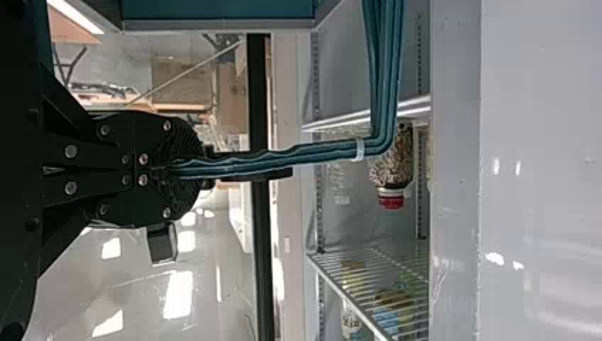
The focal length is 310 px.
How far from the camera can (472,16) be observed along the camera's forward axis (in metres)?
0.19

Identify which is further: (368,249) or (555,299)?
(368,249)

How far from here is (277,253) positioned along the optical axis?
0.61m

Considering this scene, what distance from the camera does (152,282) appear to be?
0.63m

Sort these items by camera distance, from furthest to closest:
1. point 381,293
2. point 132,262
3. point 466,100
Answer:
point 132,262, point 381,293, point 466,100

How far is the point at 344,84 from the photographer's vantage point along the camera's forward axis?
1.803 ft

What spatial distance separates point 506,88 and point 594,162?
0.294 ft

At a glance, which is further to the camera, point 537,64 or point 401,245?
point 401,245

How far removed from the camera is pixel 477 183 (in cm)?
19.0

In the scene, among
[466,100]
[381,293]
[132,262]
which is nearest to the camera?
[466,100]

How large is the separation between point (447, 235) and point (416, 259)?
0.43 metres

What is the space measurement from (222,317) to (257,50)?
55.4 cm

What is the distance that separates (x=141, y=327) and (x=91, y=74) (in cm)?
51.9

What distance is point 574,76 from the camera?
20.2 cm

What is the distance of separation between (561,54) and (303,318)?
60.1 cm

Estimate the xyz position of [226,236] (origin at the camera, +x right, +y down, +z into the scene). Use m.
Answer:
(-0.160, 0.145, 0.659)

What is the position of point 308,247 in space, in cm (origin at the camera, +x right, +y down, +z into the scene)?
(1.5, 15.9, 62.2)

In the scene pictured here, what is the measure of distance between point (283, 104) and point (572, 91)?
0.45 m

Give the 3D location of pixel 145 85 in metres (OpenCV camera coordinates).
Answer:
(-0.318, -0.170, 0.625)

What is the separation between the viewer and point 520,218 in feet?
0.65

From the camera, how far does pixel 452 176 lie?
0.663ft

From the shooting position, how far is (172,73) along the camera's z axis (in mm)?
632
